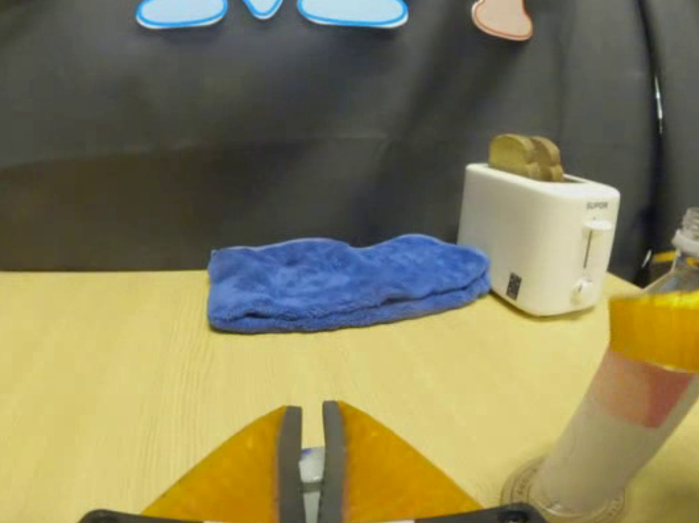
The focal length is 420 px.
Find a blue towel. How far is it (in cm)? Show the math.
Pixel: (298, 285)
Opposite edges: (210, 288), (487, 278)
Size in pixels = √((487 - 210)² + (288 - 278)²) = 277 px
Actual size ≈ 32.8 cm
Distance = focal length · actual size / size in pixels = 420 · 32.8 / 277 = 49.7 cm
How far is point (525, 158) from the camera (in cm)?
44.4
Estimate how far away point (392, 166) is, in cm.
58.0
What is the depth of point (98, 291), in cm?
49.1
